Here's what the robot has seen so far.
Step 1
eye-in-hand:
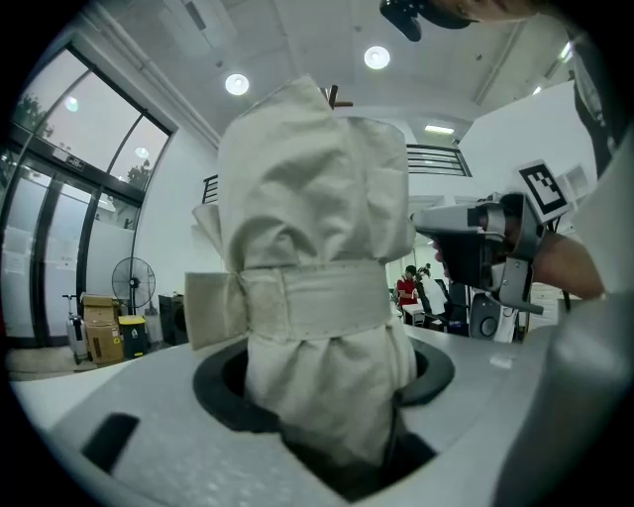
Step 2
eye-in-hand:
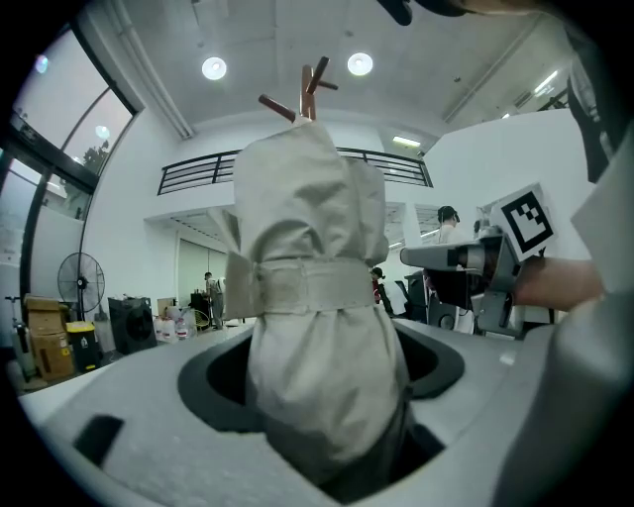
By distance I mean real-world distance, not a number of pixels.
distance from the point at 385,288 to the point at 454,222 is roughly 3.4 ft
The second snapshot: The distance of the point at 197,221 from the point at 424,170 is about 17.6 ft.
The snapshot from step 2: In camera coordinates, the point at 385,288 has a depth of 5.5 ft.
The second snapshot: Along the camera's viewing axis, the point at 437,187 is 8.1 ft out.
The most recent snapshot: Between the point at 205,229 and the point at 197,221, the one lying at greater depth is the point at 205,229.
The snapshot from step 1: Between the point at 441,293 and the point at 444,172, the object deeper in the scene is the point at 444,172.
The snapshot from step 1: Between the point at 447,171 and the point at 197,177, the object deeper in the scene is the point at 197,177.
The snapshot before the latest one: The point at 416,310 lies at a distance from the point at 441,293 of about 2.0 ft.
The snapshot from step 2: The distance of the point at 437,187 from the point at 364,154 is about 5.5 ft.
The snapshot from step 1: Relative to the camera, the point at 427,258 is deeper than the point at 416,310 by 14.8 ft.
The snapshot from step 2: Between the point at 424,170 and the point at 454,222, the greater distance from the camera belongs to the point at 424,170.
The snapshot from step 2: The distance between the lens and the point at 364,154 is 8.7 ft.
